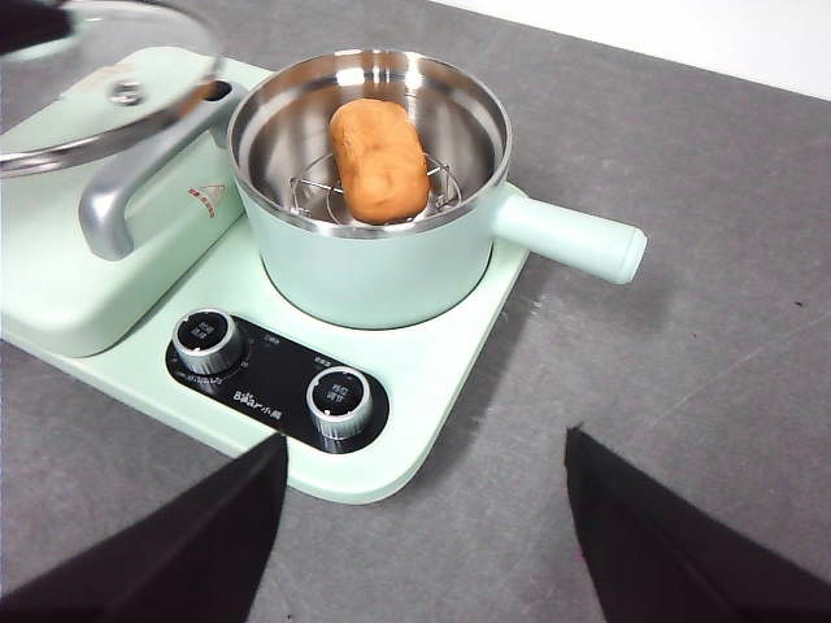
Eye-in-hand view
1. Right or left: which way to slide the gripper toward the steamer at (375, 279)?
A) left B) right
A
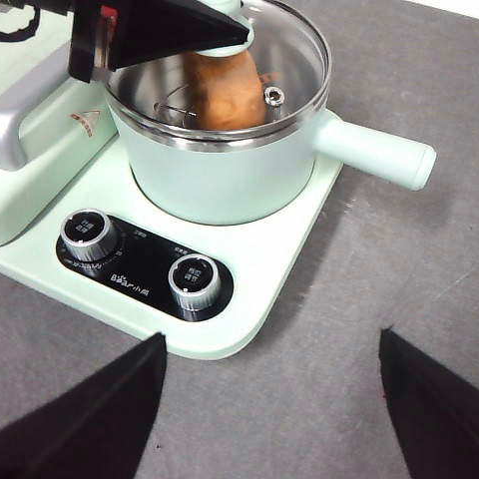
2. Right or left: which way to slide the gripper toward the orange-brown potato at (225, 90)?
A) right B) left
B
